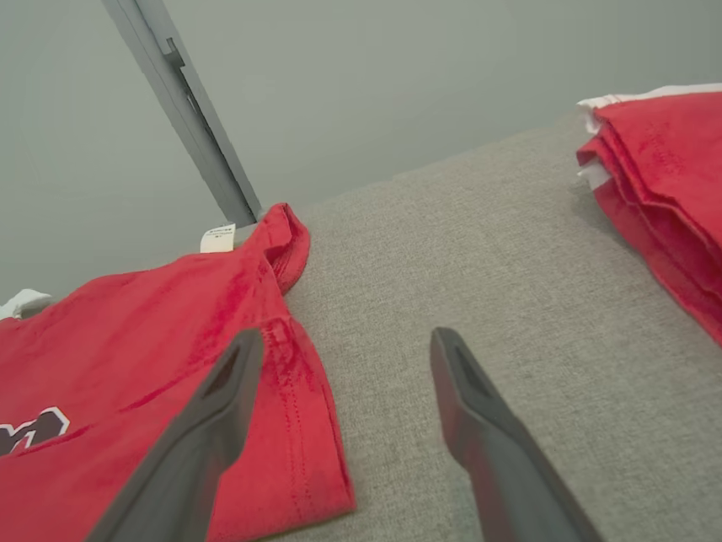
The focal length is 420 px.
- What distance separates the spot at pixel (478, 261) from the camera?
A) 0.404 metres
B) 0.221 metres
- B)
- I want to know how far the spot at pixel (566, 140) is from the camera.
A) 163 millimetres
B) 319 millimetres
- B)
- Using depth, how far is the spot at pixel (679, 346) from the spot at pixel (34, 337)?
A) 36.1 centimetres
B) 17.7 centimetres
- A)
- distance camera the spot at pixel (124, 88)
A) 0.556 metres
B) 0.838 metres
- A)
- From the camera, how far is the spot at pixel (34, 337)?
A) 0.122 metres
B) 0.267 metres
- B)
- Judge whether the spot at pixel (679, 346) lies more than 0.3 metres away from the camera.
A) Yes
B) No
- B)
